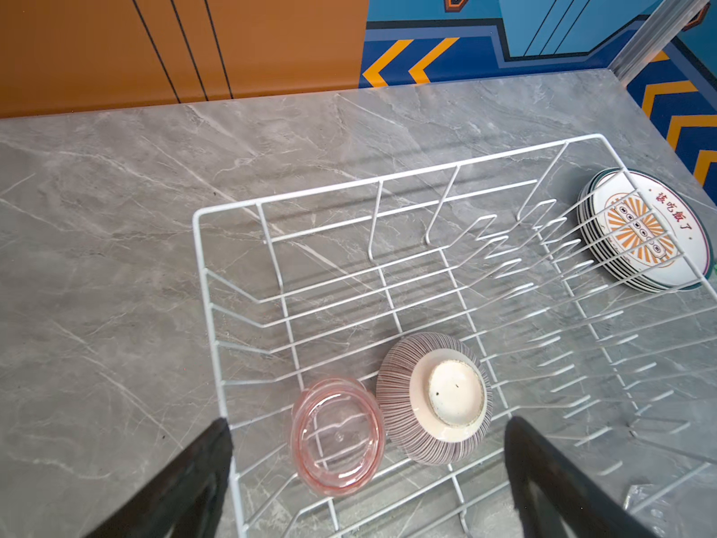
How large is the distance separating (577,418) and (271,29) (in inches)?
23.03

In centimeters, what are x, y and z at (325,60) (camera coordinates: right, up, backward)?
(-5.0, 29.5, -45.5)

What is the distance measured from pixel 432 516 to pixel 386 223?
297 millimetres

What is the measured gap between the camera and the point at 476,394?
0.25m

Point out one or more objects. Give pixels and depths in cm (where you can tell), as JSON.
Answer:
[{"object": "upside-down striped bowl", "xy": [434, 398], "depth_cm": 24.5}, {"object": "pink tumbler", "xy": [337, 435]}]

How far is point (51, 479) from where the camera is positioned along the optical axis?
0.866ft

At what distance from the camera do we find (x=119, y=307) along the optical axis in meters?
0.32

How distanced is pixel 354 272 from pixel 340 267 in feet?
0.09

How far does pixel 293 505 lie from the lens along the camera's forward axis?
0.28 metres

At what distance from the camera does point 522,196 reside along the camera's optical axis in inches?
17.45

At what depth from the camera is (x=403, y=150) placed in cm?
44.5

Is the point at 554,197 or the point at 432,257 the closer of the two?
the point at 432,257

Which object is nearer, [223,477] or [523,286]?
[223,477]

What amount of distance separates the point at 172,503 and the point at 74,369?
0.32m

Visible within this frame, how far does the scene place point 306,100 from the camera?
455 mm

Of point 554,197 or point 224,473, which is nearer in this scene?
point 224,473

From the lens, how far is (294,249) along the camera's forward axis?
367mm

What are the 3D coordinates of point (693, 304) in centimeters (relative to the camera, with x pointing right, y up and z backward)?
(47.7, -4.7, -41.1)
